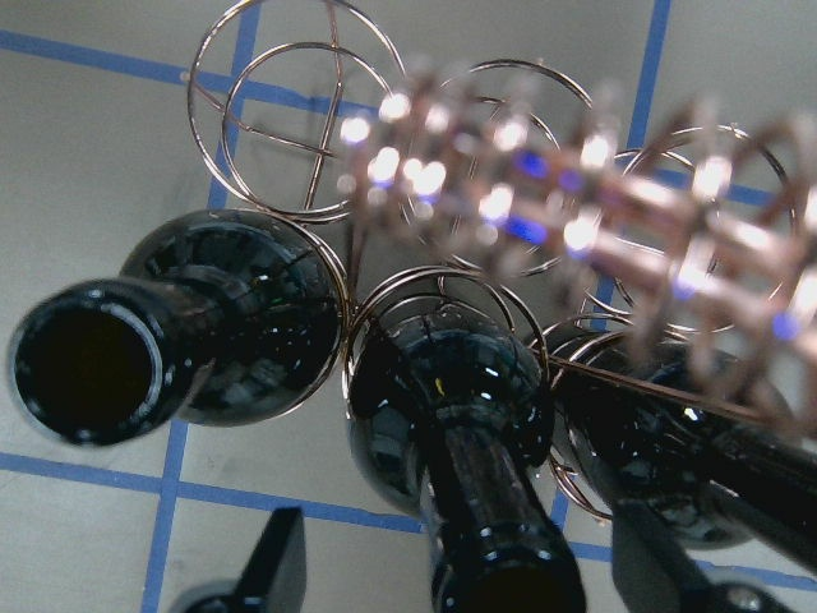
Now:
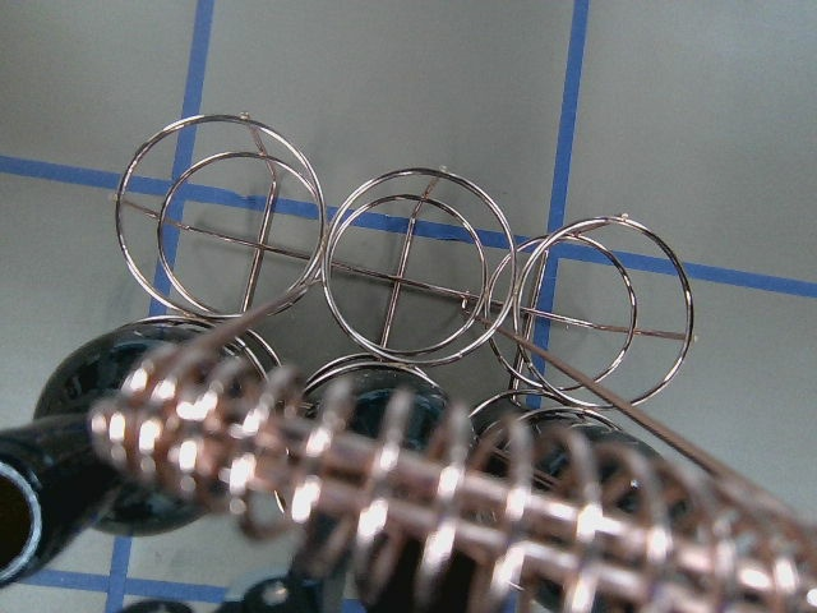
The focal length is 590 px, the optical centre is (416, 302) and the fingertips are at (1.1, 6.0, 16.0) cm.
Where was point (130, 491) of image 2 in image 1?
[219, 371]
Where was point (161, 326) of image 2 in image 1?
[234, 212]
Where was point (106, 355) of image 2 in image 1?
[182, 238]
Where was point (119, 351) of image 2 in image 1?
[195, 234]
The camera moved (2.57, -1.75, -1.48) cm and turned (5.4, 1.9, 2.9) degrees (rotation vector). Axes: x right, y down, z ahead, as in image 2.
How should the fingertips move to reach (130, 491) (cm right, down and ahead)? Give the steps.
Same point in image 1: (219, 371)
Lens distortion: small
With the camera's turn undone = (219, 371) rotated by (-5.4, -1.9, -2.9) degrees = (199, 440)
Shift in x = 199 - 130 = 69 px
Pixels from centre = 199 - 416 = -217 px
Depth = (focal length * move right - pixels from centre * move ahead) / shift = (590 * 2.57 - (-217) * (-1.48)) / 69 = (1516.3 - 321.16) / 69 = 1195.14 / 69 = 17.3 cm
Right of the camera = (x - centre x) * depth / focal length = (130 - 416) * 17.3 / 590 = -8.4 cm
Down from the camera = (y - centre y) * depth / focal length = (491 - 302) * 17.3 / 590 = 5.5 cm
From the fingertips = (right, down, depth) - fingertips = (-8.4, 5.5, 17.3) - (1.1, 6.0, 16.0) = (-9.5, -0.5, 1.3) cm
If I closed now, would that point be between the fingertips? no
